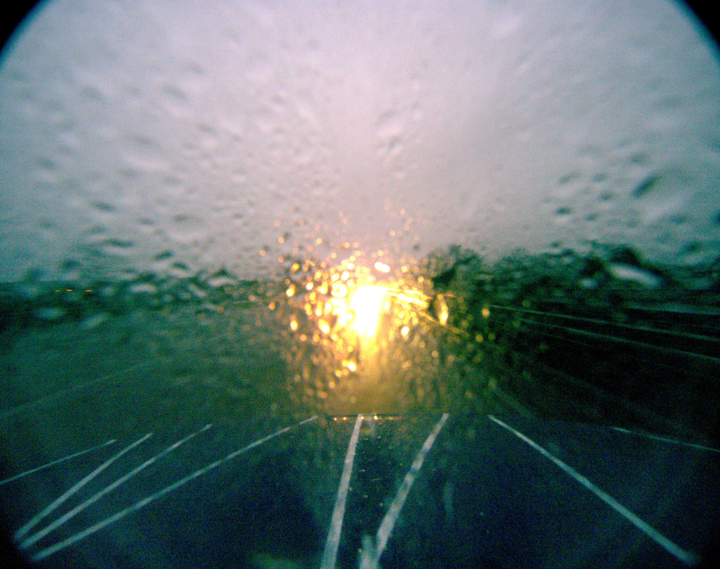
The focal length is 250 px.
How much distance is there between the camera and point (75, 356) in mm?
6960

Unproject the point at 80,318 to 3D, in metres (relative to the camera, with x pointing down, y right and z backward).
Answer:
(2.10, -18.92, -17.02)

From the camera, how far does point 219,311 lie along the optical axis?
18519mm

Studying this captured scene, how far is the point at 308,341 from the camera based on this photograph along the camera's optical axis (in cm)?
791

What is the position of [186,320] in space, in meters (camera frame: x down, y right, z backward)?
(1.87, -9.82, -14.19)

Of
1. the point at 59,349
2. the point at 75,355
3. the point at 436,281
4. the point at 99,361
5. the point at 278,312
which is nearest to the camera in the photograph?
the point at 99,361

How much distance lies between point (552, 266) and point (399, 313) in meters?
62.9

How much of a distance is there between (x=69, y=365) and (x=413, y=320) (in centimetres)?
1085

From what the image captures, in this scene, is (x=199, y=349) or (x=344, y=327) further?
(x=344, y=327)

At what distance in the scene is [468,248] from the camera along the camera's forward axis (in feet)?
190

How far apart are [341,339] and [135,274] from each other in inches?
3002

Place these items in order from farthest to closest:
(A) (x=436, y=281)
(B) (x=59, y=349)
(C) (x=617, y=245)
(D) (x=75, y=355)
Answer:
(A) (x=436, y=281)
(C) (x=617, y=245)
(B) (x=59, y=349)
(D) (x=75, y=355)

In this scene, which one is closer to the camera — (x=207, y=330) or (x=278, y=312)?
(x=207, y=330)

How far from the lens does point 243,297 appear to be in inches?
1984

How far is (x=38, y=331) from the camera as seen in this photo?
12114 millimetres

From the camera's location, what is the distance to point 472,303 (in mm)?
9467

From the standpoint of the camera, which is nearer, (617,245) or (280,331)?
(280,331)

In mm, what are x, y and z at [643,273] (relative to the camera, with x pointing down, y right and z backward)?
(-1909, 39631, -35507)

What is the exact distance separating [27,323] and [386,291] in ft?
115

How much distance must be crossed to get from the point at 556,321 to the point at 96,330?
17.8 m

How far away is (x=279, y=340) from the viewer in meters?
8.07

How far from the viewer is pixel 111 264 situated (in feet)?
74.9

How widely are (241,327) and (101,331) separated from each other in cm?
642
